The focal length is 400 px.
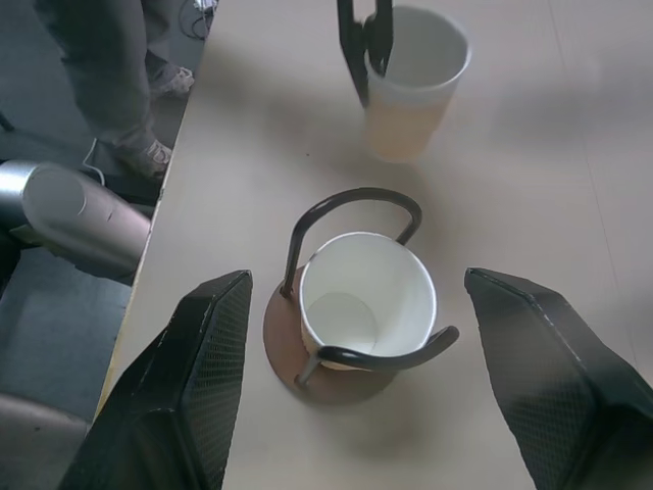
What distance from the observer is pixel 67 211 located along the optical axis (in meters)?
0.380

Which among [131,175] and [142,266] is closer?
[142,266]

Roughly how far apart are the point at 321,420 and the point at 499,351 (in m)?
0.208

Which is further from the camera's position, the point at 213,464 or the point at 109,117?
the point at 109,117

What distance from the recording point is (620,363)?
0.063m

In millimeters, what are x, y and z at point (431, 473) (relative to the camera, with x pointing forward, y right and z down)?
(262, 72, 150)

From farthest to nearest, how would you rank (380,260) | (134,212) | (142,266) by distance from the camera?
(134,212)
(142,266)
(380,260)

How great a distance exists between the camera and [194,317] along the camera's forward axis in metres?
0.073

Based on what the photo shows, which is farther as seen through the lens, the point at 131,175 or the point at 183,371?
the point at 131,175

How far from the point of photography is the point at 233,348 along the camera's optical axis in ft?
0.277

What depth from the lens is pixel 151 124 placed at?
1049 mm

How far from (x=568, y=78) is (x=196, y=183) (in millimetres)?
420

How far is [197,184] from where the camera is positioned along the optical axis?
32.5 centimetres

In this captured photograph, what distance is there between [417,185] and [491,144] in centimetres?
9.8

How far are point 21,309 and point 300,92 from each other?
35.92 inches

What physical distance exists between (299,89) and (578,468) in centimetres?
37.0

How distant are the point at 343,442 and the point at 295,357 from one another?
0.063 metres

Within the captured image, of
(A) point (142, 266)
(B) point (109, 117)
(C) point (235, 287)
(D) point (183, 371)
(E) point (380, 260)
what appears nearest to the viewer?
(D) point (183, 371)

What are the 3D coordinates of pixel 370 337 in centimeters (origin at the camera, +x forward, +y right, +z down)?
(29.0, 3.6, 6.6)

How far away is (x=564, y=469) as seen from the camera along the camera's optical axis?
65 millimetres

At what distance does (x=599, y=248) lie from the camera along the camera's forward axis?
1.163 feet

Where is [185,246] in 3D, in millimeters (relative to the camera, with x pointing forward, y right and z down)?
(303, -103, 1)

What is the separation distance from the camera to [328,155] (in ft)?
1.156
